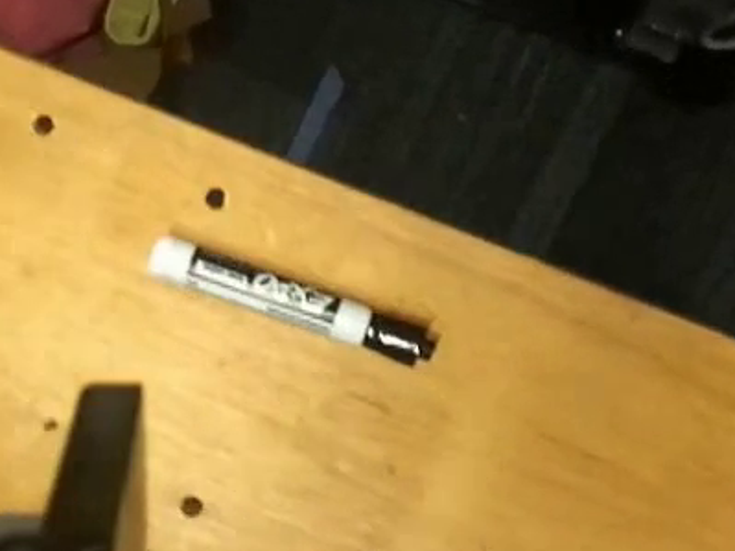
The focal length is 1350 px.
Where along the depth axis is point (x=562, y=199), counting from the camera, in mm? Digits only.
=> 1415
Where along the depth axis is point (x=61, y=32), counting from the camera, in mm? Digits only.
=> 1359
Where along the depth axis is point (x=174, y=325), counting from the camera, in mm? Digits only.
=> 565
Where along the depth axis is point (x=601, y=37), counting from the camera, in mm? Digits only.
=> 1384
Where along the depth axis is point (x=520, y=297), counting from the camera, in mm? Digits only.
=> 556
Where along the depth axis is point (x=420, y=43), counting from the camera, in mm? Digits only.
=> 1408
